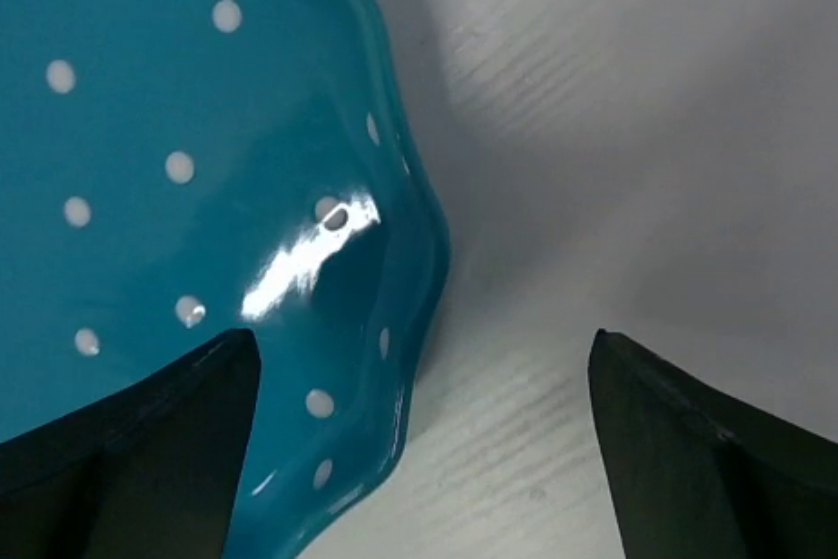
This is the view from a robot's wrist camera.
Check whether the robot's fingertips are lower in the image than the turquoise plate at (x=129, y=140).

Yes.

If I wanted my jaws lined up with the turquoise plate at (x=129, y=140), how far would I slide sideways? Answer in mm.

Around 70 mm to the left.

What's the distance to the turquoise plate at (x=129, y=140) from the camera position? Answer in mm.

It's roughly 170 mm from the lens.

